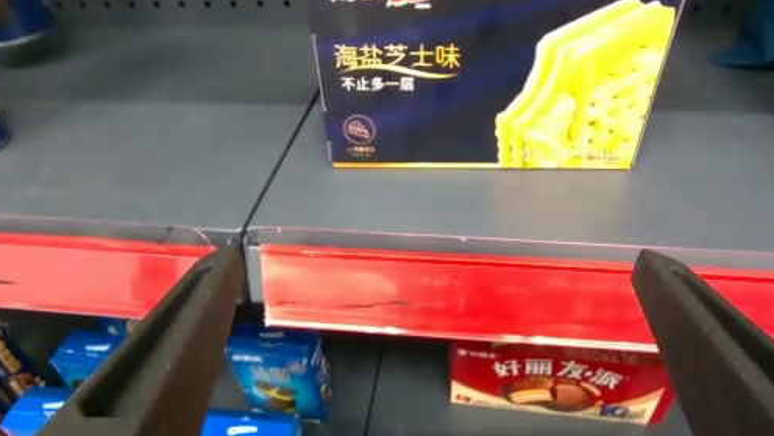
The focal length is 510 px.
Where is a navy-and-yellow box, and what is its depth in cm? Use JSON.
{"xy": [475, 83], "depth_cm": 27.8}
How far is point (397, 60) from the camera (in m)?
0.268
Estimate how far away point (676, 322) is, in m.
0.105
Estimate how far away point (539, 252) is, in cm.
25.7
